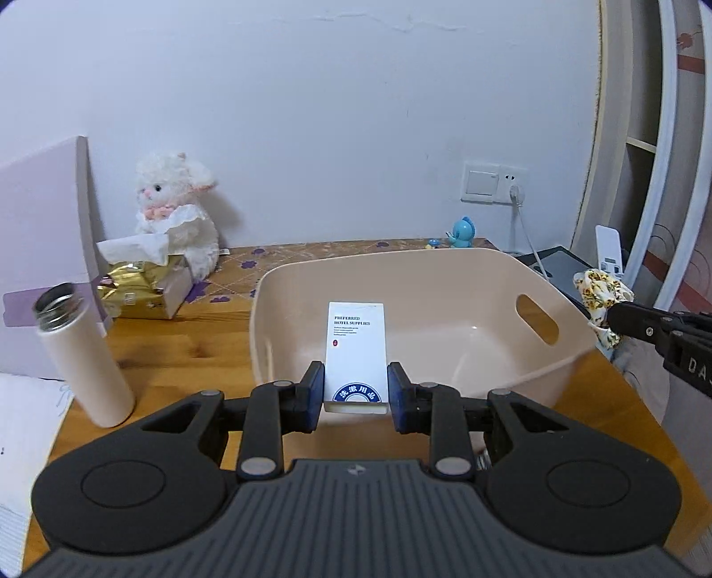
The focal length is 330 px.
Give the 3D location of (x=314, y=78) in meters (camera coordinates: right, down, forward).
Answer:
(-0.075, -0.384, 0.510)

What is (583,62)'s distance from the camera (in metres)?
0.53

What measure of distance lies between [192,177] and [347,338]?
0.47 meters

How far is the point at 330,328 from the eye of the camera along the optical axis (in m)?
0.17

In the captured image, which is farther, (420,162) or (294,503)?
(420,162)

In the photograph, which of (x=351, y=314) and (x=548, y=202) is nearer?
(x=351, y=314)

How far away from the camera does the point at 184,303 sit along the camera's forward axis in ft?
1.58

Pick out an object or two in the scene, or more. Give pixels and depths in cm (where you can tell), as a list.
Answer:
- lilac board (39,249)
- plush lamb (177,217): 47.4 cm
- white flask (81,355): 22.7 cm
- beige basket (449,262): 39.3 cm
- scrunchie (600,298): 17.4 cm
- gold tissue pack (143,290): 42.4 cm

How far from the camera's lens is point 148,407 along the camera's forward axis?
308 mm

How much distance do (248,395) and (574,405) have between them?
385mm

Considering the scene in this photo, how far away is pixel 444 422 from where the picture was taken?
0.258 ft

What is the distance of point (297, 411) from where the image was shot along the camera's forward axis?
10.1cm

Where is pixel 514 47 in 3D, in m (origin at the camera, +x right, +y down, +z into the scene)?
(0.342, -0.523, 0.510)

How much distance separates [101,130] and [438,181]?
72.1 centimetres

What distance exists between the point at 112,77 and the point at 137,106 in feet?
0.32

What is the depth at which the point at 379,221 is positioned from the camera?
0.69m

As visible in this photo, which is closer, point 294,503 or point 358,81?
point 294,503

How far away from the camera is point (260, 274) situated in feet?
1.84
